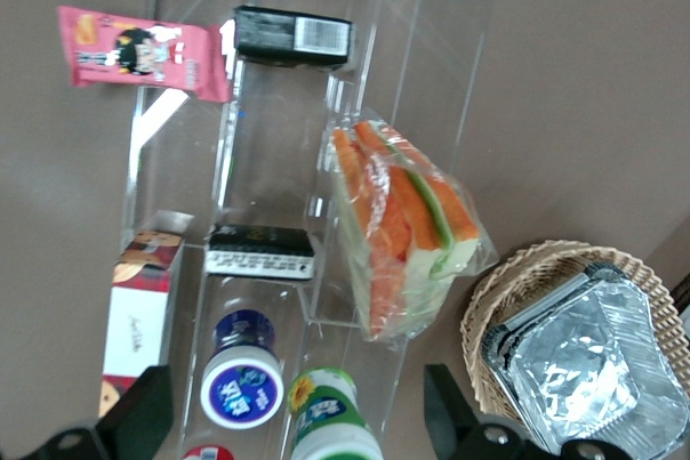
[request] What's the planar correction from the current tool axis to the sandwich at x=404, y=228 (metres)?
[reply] The gripper should go 0.045m right and 0.042m up.
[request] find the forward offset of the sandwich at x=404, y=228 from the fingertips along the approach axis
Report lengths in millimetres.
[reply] I'd say 57mm.
